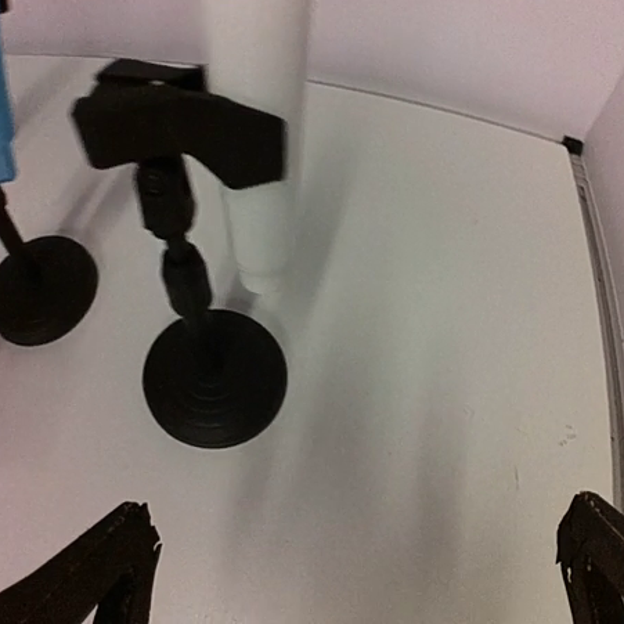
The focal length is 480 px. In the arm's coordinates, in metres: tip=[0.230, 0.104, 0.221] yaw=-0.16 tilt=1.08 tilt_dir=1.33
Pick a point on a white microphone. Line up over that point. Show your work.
White microphone: at (256, 43)
Going straight down, the gripper lands at: (310, 567)
Gap right in the image ≈ -0.033 m
Gap up in the image ≈ 0.114 m
Image right, in the arm's axes = (cos(yaw), sin(yaw)) = (cos(-0.16), sin(-0.16)) = (0.987, -0.159)
Image up, in the arm's axes = (-sin(yaw), cos(yaw)) = (0.159, 0.987)
Move = gap right × image right + gap up × image up = -0.033 × (0.987, -0.159) + 0.114 × (0.159, 0.987) = (-0.014, 0.118) m
Goal = tip + move = (0.230, 0.104) + (-0.014, 0.118) = (0.216, 0.222) m
Length of the move = √((-0.014)² + 0.118²) = 0.119 m
Lined up to begin with (within 0.02 m)? 0.119 ≥ 0.02, so no
